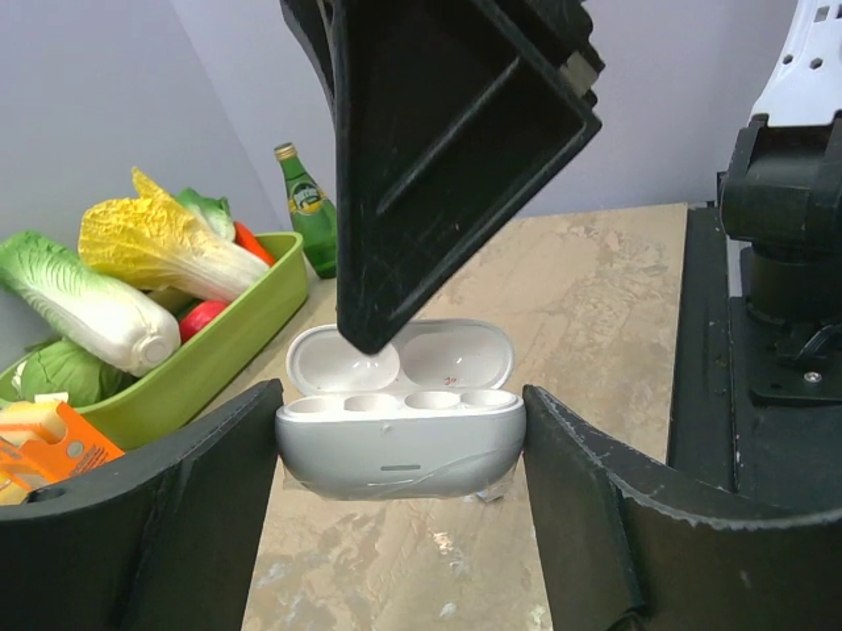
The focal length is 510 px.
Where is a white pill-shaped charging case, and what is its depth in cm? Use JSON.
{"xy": [413, 420], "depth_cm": 12.7}
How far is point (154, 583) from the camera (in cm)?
7.8
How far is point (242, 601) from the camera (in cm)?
11.8
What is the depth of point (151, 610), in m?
0.078
